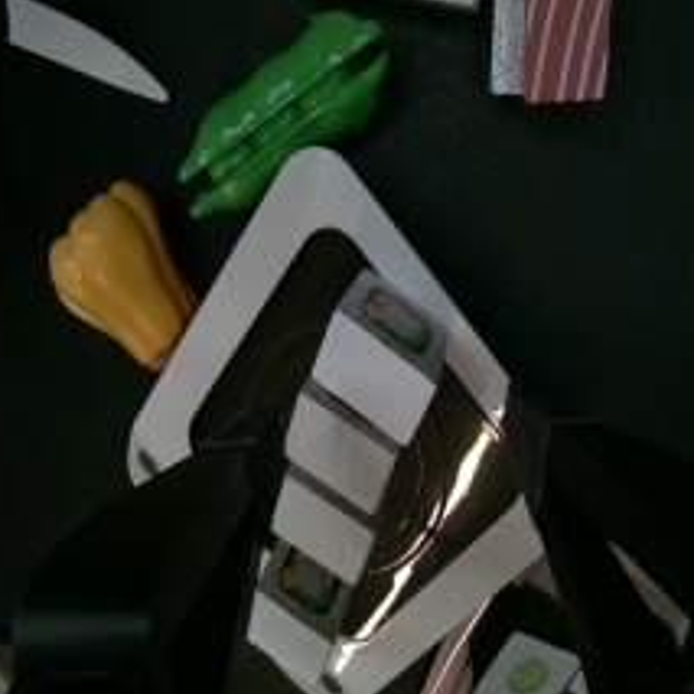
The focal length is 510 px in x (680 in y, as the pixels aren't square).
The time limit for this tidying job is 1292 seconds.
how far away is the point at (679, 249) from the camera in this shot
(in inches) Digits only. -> 7.4
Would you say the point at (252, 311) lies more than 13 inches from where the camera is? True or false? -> false
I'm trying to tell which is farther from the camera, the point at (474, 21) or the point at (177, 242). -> point at (177, 242)
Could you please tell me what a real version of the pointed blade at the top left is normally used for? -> It is normally used for cutting food.
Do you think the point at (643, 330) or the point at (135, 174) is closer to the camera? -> point at (643, 330)
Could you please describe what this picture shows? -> A dark gripper reaches over a pale-rimmed dark panel holding a row of toy sushi-like pieces, with a toy green pea pod, a yellow pepper-shaped toy and other items around it on a dark surface.
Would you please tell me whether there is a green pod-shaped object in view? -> Yes, there is.
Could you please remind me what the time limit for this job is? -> 1292 seconds.
